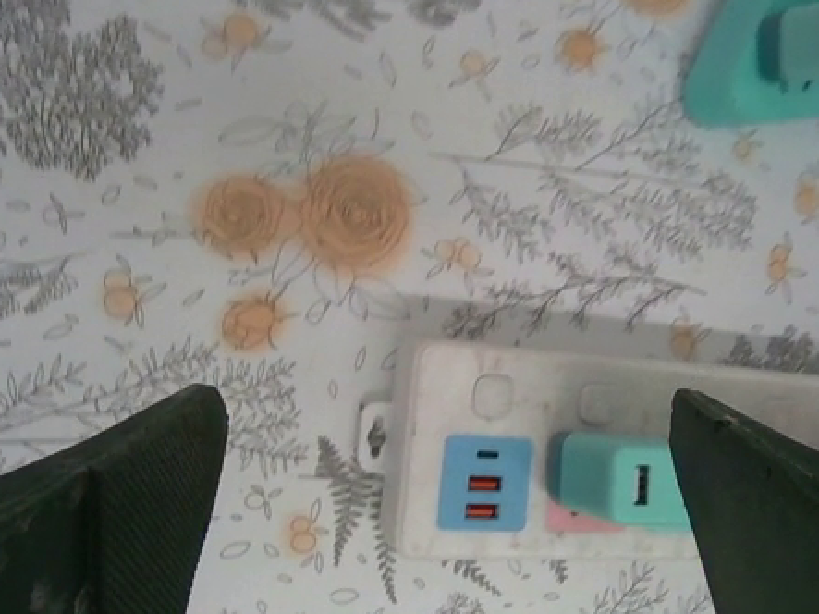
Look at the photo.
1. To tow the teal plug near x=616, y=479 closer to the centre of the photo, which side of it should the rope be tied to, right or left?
left
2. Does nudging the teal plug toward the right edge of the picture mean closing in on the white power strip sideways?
no
